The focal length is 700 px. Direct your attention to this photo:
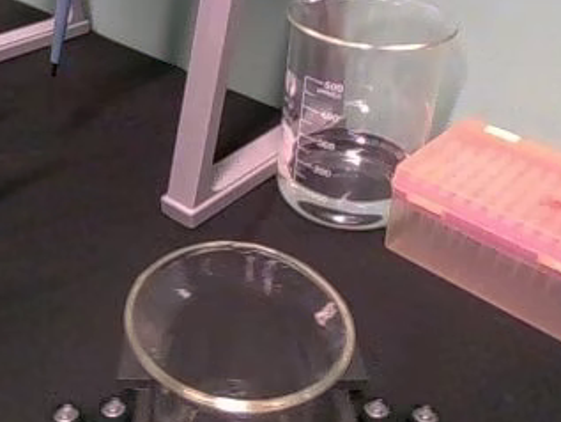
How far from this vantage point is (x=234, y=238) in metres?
0.409

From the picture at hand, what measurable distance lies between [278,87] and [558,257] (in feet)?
0.846

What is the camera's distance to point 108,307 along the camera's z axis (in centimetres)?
34.6

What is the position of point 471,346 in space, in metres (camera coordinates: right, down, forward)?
(0.090, 0.063, 0.351)

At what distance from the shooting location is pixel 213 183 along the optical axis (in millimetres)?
421

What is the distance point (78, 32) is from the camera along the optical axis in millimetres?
631

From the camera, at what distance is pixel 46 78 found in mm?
551

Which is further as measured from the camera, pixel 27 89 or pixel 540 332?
pixel 27 89

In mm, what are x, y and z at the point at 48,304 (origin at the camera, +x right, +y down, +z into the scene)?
(-115, 46, 343)

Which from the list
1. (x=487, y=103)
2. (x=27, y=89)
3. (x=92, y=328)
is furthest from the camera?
(x=27, y=89)

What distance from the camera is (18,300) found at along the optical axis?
1.126 ft

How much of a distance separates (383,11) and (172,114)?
0.181 meters

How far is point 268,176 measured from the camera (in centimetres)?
45.0

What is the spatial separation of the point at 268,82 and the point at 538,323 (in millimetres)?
268

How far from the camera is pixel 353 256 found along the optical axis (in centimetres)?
40.0

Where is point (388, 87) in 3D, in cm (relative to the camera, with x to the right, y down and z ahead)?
(5.6, -6.5, 36.6)

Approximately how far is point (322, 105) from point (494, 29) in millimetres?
118

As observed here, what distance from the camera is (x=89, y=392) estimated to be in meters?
0.303

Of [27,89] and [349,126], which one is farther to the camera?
[27,89]

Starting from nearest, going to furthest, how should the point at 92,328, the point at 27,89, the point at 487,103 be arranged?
1. the point at 92,328
2. the point at 487,103
3. the point at 27,89

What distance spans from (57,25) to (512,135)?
0.282 m

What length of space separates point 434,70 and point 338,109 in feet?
0.178
